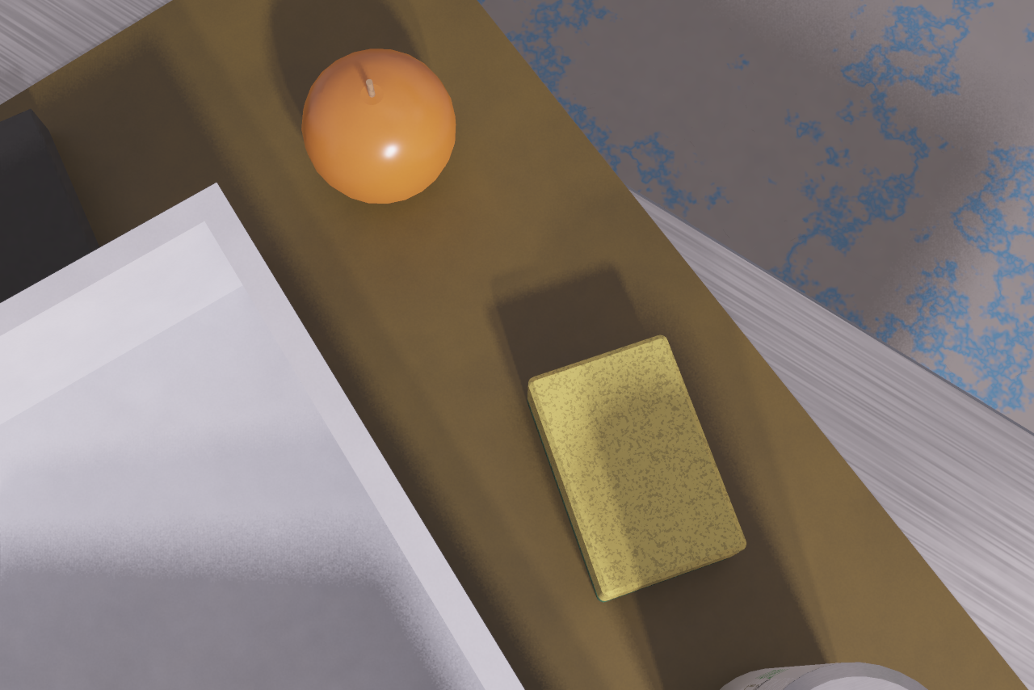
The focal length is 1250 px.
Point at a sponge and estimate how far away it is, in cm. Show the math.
Position in the image: (633, 468)
Endpoints: (595, 356), (674, 577)
Size in the image = √((674 − 595)² + (577 − 356)²) = 235 px
True size ≈ 8.8 cm
Distance = focal length × true size / size in the image = 1250 × 8.8 / 235 = 46.8 cm
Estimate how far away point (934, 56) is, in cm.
128.9
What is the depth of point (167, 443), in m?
0.499
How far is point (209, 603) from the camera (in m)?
0.483
